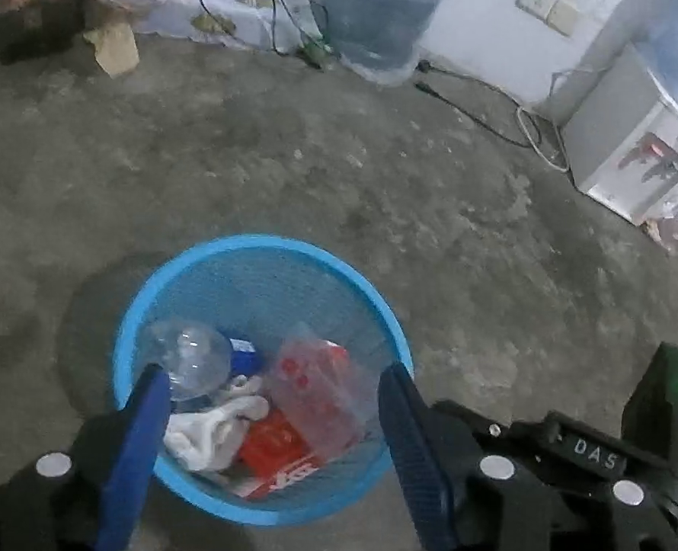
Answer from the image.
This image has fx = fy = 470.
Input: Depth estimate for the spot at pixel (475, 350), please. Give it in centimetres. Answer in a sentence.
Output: The spot at pixel (475, 350) appears at a camera distance of 73.0 cm.
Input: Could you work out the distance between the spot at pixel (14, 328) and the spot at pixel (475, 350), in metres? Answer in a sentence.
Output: Taking depth into account, the spot at pixel (14, 328) and the spot at pixel (475, 350) are 0.673 m apart.
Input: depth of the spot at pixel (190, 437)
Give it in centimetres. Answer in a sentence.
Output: From the viewpoint of this photo, the spot at pixel (190, 437) is 37.1 cm away.
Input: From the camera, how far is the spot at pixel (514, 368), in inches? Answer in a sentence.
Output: From the viewpoint of this photo, the spot at pixel (514, 368) is 29.2 in away.
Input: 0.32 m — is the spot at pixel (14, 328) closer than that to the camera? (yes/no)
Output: No.
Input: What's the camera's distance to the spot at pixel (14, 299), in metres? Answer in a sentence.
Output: The z-distance from the camera to the spot at pixel (14, 299) is 0.500 m.
